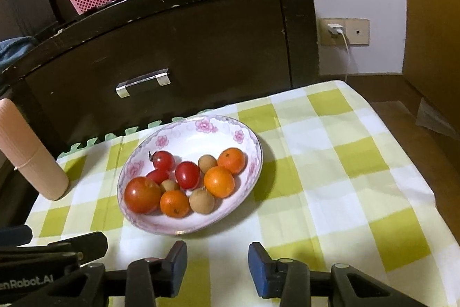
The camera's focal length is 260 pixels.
Is this statement false or true: the ribbed peach-coloured roll is not to the left of the brown fruit seen at (201, 201)?
false
Which way would a fan aimed from the ribbed peach-coloured roll at the brown fruit seen at (201, 201) push the air, left or right as seen by the camera?
right
Scanning the photo bottom row first and moving up, which gets encountered earlier, the ribbed peach-coloured roll or the orange fruit seen at (219, 182)?
the orange fruit
